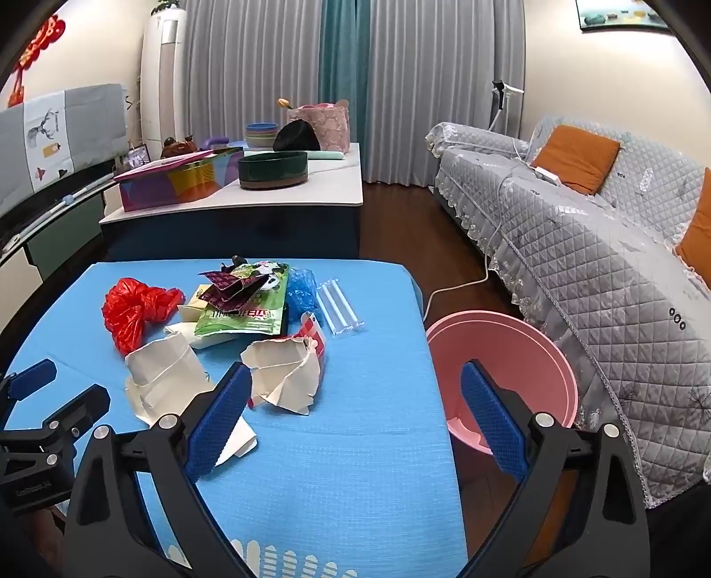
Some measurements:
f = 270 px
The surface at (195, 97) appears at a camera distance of 1583 mm.
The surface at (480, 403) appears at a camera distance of 87 mm.
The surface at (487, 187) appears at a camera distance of 936 mm.
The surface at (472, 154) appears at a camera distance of 1313 mm.
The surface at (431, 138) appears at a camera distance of 1552 mm.
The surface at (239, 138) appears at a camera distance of 1860 mm.
